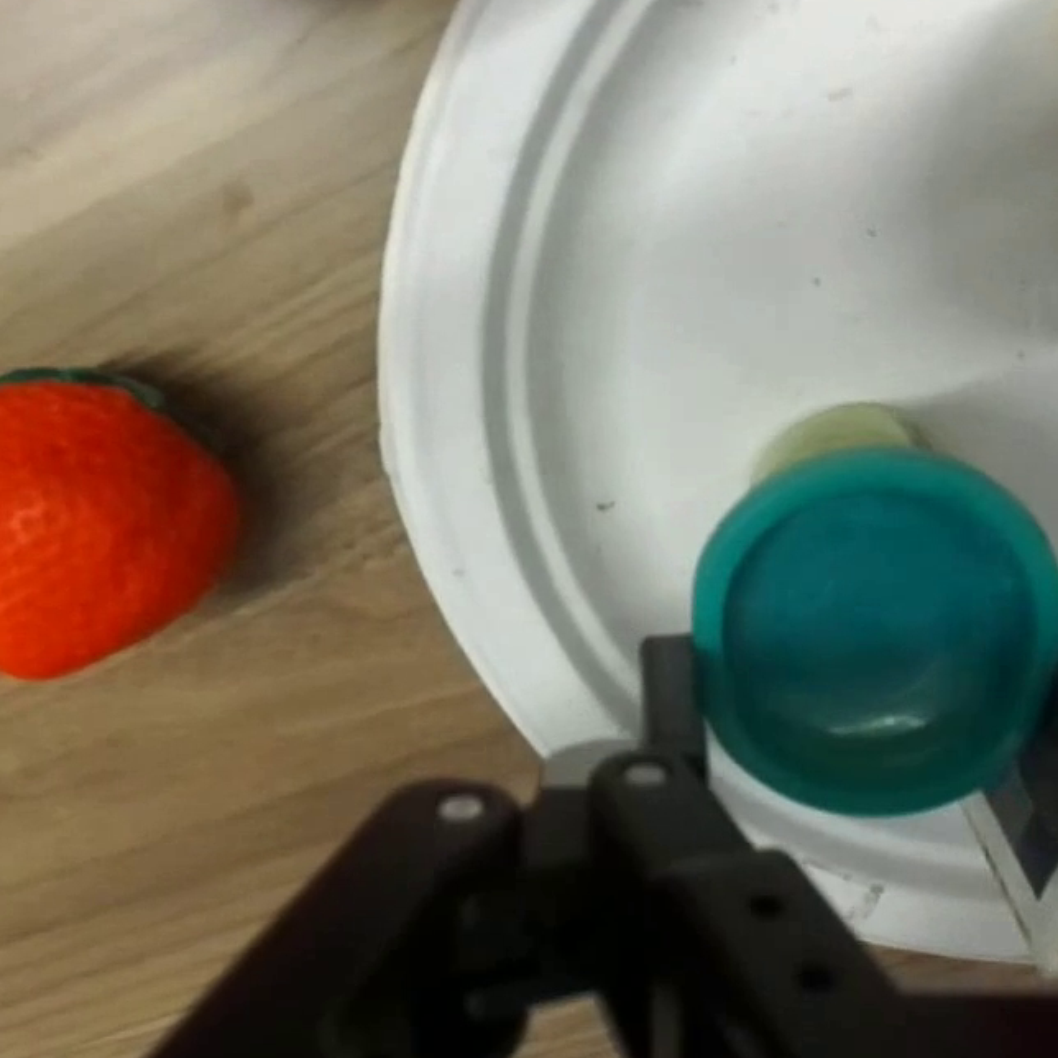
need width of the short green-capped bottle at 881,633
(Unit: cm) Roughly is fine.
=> 5cm
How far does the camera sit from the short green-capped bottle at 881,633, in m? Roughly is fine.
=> 0.16m
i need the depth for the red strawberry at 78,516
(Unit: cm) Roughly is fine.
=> 18cm
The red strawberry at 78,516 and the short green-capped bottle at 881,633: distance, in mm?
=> 117mm
